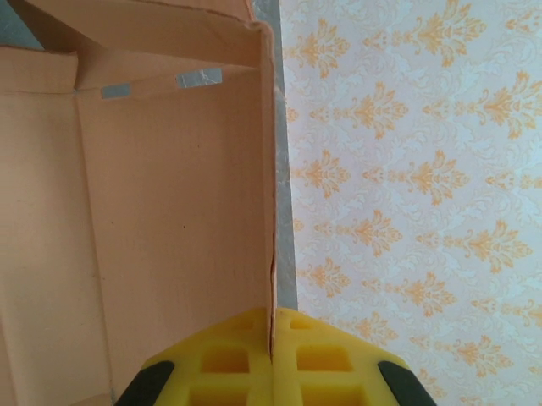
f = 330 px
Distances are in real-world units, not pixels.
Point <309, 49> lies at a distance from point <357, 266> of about 26.9 centimetres.
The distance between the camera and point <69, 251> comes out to 16.3 centimetres.
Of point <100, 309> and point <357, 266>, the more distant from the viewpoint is point <357, 266>.
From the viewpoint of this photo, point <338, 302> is 45.4 centimetres away.
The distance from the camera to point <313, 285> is 46.2 centimetres.
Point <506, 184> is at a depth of 32.7 centimetres.
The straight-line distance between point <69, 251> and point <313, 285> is 35.0 centimetres.
